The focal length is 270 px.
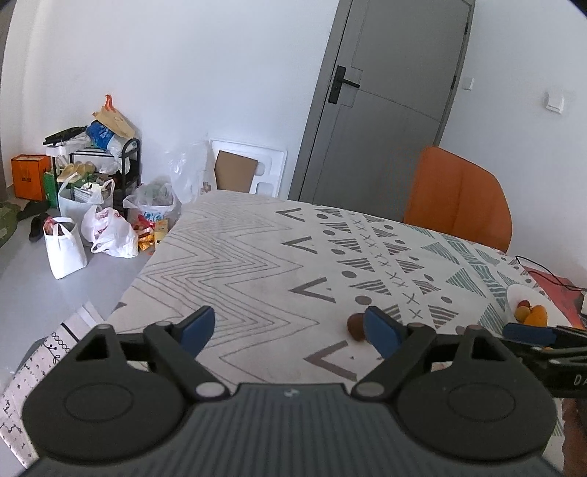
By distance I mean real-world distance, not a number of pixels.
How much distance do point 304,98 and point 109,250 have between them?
4.439ft

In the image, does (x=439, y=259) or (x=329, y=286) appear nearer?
(x=329, y=286)

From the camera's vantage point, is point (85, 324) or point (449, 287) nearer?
point (449, 287)

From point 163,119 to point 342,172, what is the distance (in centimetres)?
116.8

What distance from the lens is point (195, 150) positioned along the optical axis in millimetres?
1377

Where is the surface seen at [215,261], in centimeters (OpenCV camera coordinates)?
(-8.1, 1.7, 28.2)

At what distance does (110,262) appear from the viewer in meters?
1.19

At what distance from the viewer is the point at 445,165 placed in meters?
0.70

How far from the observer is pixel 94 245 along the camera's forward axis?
106.6cm

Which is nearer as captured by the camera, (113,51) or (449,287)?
(449,287)

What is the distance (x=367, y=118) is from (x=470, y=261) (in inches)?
52.04

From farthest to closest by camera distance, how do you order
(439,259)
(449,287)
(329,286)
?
(439,259), (449,287), (329,286)

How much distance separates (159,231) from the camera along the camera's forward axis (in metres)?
1.35

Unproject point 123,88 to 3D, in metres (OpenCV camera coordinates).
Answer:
(-1.043, -0.975, 1.247)

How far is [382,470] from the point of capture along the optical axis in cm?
3.4

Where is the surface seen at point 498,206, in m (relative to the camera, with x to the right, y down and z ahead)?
(0.706, -0.133, 0.730)

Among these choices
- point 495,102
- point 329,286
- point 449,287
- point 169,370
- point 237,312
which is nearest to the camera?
point 169,370

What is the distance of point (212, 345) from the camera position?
0.633ft

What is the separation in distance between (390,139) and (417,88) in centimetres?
39.2

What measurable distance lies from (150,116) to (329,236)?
1.56 m

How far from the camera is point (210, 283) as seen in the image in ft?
0.82

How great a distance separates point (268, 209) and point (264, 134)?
4.121 feet

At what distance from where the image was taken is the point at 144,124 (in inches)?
55.00
